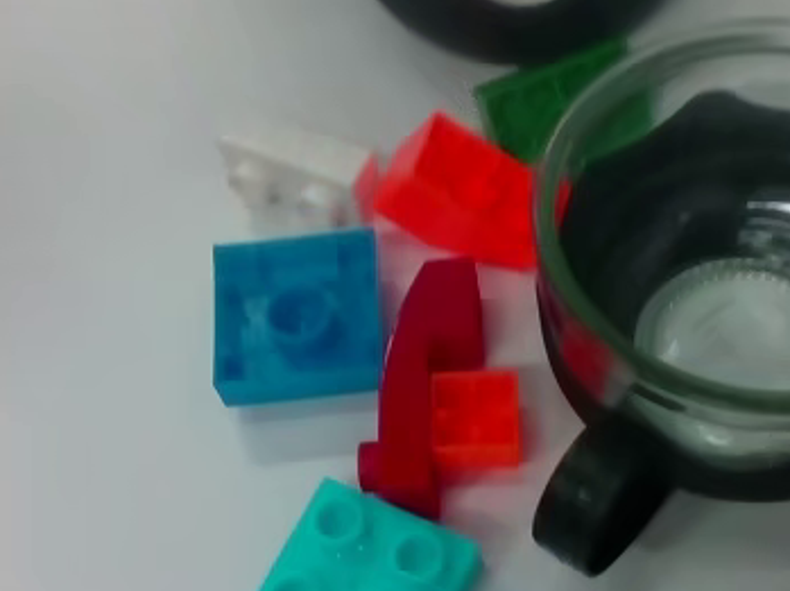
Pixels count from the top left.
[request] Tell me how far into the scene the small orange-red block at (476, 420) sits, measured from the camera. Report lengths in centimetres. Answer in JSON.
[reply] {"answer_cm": 24.5}
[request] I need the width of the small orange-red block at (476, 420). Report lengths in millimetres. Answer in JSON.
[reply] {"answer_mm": 15}
